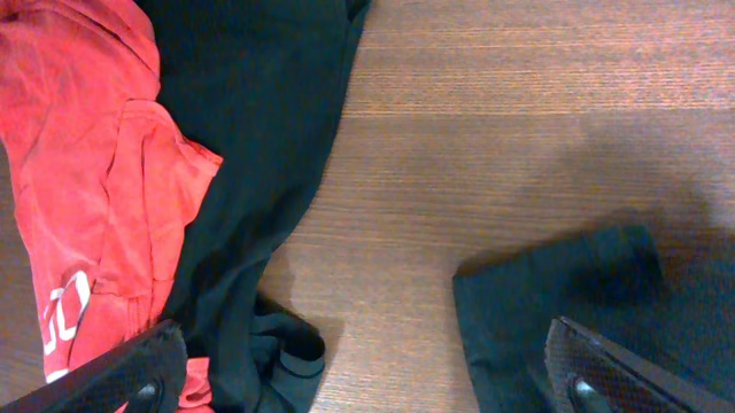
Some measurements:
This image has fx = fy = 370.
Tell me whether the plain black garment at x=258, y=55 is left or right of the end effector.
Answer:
left
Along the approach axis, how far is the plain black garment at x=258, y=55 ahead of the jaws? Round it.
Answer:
approx. 24 cm
